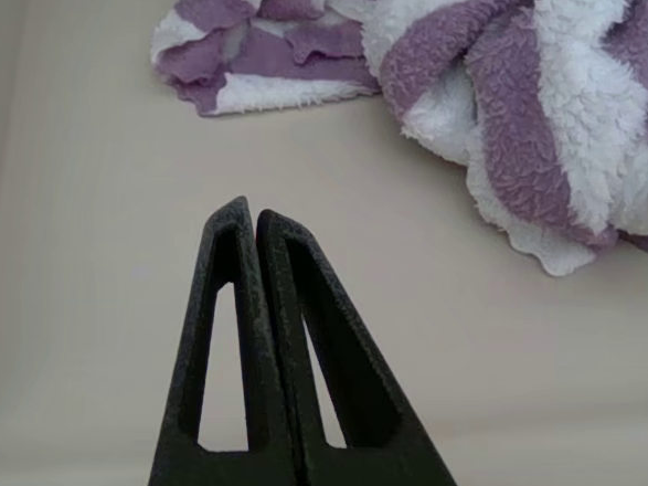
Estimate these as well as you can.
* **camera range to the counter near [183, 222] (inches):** 9.6
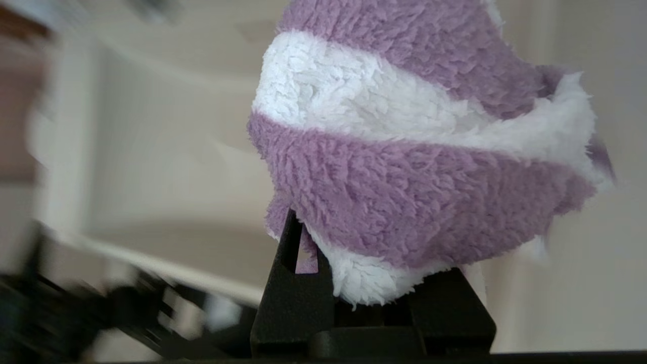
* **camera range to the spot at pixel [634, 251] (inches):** 10.4
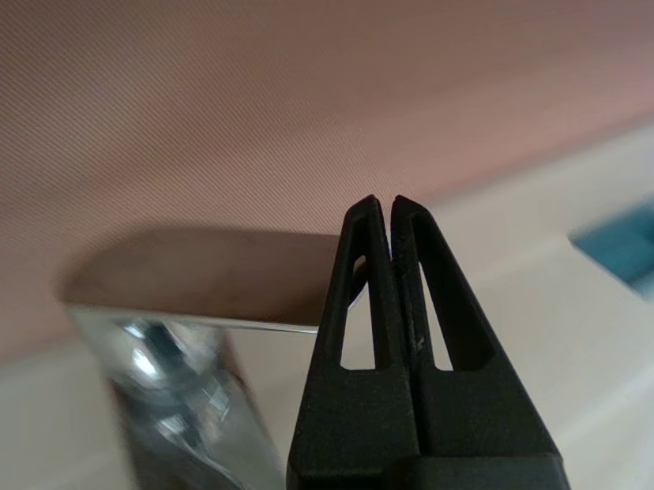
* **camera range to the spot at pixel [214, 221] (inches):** 10.7
